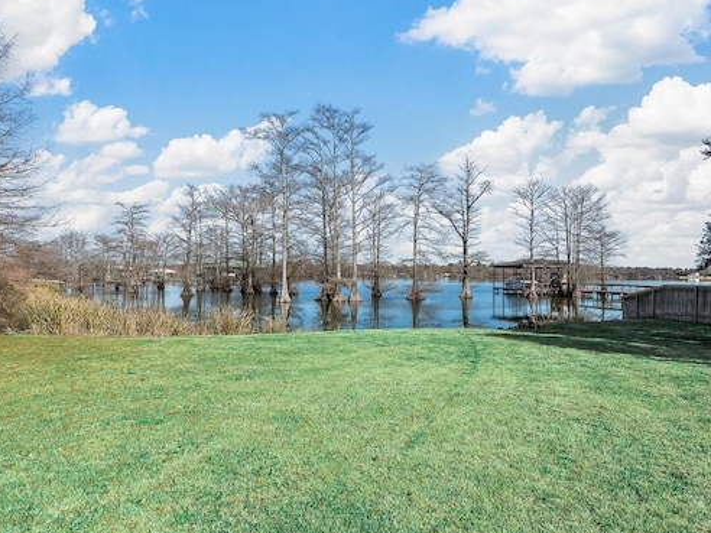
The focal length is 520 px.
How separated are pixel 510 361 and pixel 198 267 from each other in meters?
40.5

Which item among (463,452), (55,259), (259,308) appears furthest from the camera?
(259,308)

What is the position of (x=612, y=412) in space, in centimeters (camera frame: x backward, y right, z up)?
(-469, 226, -128)

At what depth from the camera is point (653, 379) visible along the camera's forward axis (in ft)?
20.2

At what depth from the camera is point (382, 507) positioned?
2814mm

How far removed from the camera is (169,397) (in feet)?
16.4

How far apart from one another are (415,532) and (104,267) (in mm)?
55489

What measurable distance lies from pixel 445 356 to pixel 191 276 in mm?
39089

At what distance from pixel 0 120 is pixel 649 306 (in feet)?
55.5

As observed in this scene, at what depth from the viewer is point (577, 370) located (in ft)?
21.9

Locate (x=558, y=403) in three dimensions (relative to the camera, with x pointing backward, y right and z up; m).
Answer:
(-4.94, 1.89, -1.28)

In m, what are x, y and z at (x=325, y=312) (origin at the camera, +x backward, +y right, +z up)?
(-26.76, -1.53, -2.36)

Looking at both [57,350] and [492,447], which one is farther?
[57,350]

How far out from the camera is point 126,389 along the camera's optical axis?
5.34 metres

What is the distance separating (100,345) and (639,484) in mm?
7502

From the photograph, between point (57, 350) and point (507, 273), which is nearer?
point (57, 350)

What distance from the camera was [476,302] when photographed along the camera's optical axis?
34.5m

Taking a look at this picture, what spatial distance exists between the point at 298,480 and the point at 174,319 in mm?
10977

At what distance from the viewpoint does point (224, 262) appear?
47274mm

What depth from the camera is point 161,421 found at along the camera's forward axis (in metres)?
4.23

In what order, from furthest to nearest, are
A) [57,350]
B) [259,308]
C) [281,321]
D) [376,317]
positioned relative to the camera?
1. [259,308]
2. [376,317]
3. [281,321]
4. [57,350]

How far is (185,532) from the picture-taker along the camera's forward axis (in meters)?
2.55

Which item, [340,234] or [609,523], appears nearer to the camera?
[609,523]
